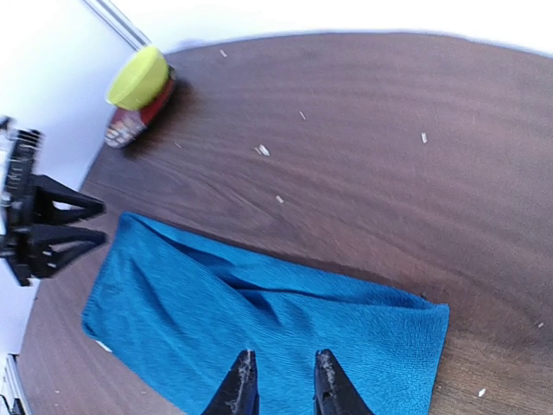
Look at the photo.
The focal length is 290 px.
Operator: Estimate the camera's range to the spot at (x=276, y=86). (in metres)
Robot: about 0.294 metres
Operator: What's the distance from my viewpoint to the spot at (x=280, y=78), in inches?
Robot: about 11.7 inches
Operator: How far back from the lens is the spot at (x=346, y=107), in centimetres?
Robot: about 24.1 centimetres
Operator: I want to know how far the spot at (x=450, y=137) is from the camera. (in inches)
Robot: about 7.4 inches
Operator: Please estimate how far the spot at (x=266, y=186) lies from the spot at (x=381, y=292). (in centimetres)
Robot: about 12.7 centimetres
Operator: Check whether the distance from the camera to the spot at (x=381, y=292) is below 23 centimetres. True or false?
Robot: true
